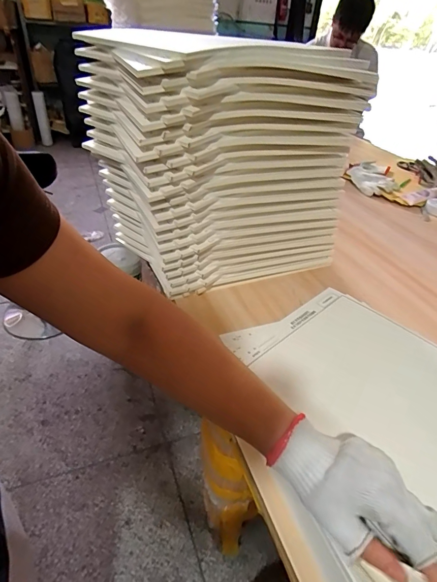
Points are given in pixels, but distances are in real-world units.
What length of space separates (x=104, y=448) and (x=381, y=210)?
1233mm

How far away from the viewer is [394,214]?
1094 mm

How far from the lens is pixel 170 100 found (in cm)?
45.5

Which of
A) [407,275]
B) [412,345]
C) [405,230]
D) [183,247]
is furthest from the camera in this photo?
[405,230]

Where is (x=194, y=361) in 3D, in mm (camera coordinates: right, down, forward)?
(-23, 70, 356)

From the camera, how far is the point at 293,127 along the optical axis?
56.7 centimetres

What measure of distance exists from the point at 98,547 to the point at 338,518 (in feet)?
3.44

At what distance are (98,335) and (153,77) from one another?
320 mm

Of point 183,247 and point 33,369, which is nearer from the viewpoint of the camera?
point 183,247

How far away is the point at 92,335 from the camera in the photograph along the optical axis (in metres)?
0.34

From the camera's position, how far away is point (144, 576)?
1007 mm

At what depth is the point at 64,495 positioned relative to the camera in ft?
3.82

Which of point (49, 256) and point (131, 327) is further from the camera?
point (131, 327)

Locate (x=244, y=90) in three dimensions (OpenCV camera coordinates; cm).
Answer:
(3.5, -27.1, 48.9)

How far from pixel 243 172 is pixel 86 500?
44.69 inches

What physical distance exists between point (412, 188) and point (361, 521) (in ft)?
3.91

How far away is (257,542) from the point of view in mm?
1071

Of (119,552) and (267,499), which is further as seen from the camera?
(119,552)

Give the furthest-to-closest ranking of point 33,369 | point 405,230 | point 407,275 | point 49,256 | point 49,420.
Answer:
point 33,369, point 49,420, point 405,230, point 407,275, point 49,256

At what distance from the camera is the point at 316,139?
60.5cm

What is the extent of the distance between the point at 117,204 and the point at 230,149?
0.943 ft

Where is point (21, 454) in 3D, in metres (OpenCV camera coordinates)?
(-0.681, 0.567, 1.250)

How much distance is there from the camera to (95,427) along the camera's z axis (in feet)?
4.46
